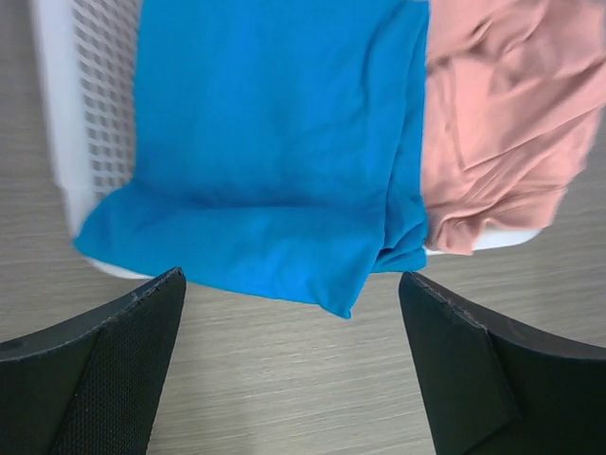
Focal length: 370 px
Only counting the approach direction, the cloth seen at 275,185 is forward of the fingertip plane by 4 in.
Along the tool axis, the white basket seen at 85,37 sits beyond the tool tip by 6 in.
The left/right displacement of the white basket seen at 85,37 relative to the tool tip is 5 in left.
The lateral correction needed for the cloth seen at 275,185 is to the left.
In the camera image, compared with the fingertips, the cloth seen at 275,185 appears higher.
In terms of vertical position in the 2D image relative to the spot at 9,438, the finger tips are further up.
